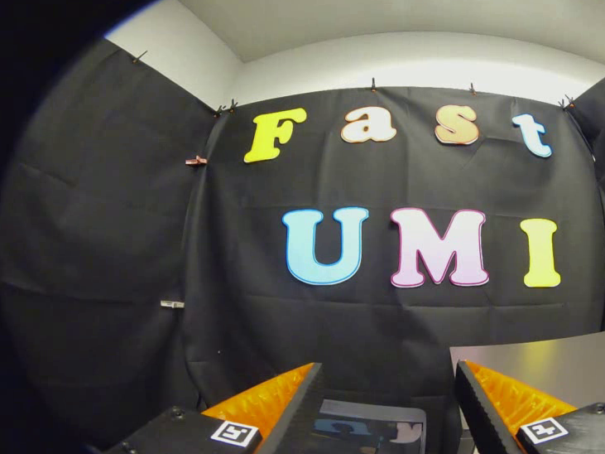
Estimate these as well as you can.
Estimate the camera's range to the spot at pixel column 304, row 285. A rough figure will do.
0.94 m
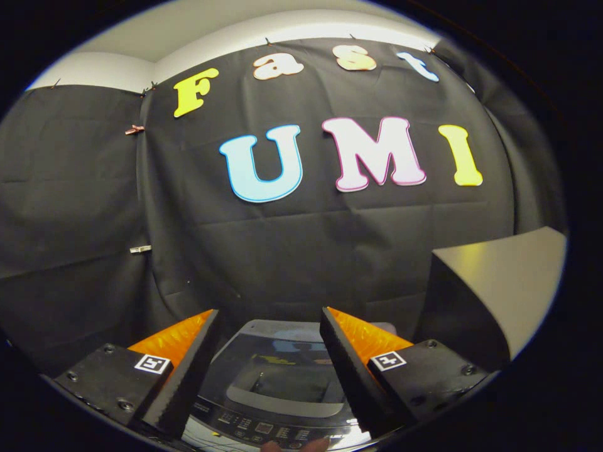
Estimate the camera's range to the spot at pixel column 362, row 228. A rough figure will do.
0.70 m
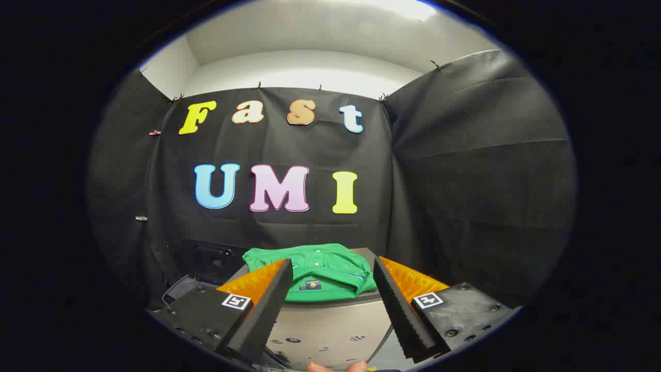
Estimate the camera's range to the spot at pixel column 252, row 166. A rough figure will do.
0.93 m
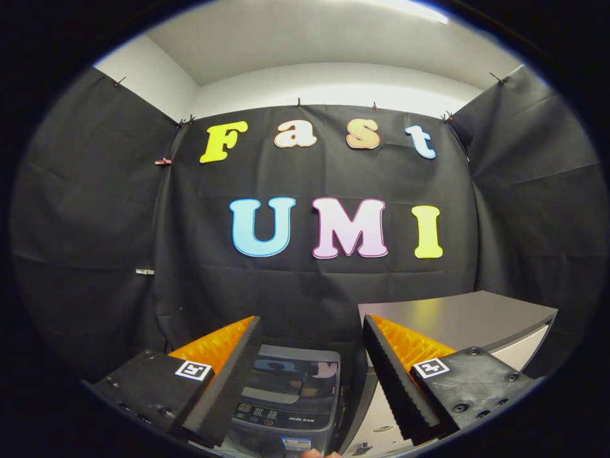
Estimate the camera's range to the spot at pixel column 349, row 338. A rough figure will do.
0.81 m
